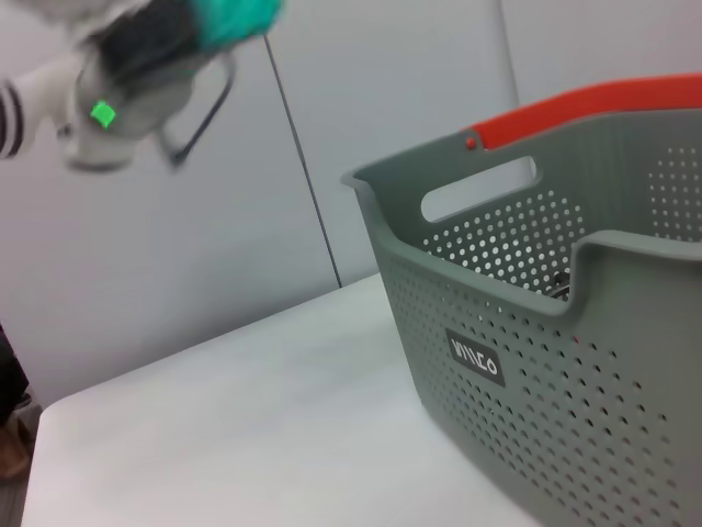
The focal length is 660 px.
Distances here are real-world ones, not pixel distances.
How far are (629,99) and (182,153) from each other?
1.637 ft

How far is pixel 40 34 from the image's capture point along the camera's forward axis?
0.720 metres

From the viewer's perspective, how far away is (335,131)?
2.751 feet

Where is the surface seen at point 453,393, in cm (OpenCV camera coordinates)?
(6.3, 8.3, 43.6)

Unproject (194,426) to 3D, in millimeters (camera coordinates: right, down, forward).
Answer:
(-154, 151, 631)

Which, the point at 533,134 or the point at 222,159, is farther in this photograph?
the point at 222,159

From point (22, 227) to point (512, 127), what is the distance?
565 millimetres

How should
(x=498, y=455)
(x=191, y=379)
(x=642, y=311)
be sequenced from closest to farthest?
(x=642, y=311) → (x=498, y=455) → (x=191, y=379)

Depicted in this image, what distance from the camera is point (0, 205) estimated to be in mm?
762

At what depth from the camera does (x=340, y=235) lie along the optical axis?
2.877 feet

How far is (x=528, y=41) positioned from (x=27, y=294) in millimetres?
689

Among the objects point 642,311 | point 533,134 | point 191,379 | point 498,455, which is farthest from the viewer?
point 191,379

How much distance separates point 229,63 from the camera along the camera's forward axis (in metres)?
0.781

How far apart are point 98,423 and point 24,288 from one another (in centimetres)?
20.8

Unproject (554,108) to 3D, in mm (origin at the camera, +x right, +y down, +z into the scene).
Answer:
(165, -133, 562)

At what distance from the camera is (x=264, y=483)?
20.19 inches

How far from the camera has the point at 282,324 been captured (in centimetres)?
80.8

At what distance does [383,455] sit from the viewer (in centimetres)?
50.3

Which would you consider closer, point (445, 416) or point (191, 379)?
point (445, 416)

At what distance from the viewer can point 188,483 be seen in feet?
1.784

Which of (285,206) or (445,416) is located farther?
(285,206)

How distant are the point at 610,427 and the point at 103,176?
66.0cm

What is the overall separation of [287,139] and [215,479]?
43.7cm
